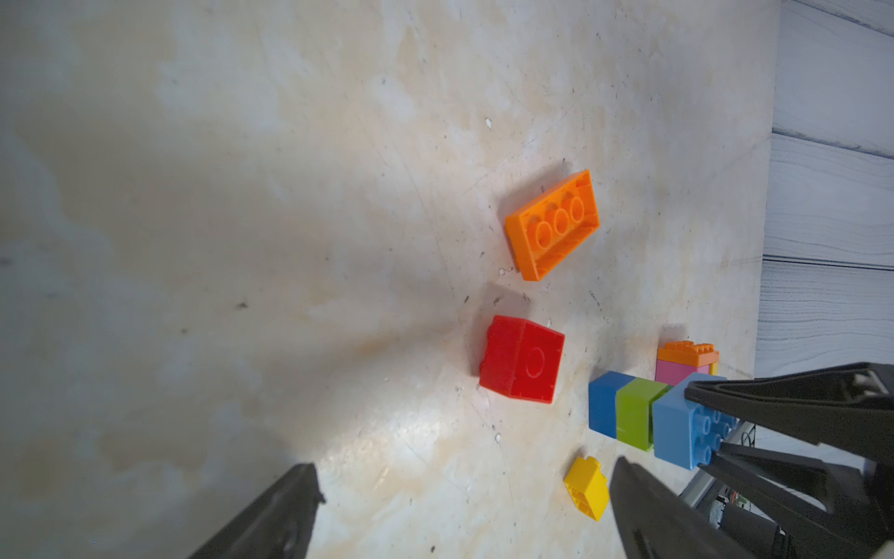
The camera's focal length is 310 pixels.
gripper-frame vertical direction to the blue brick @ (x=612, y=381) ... down
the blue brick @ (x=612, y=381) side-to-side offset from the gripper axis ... 4.0in right
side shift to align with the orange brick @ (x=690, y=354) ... 7.7in right
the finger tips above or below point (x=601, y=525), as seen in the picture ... above
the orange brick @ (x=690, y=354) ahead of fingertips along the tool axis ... 6.0in
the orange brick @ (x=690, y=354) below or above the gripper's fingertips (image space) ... above
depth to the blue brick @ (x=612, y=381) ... 8.2in
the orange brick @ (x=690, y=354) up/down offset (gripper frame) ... 2.8in down
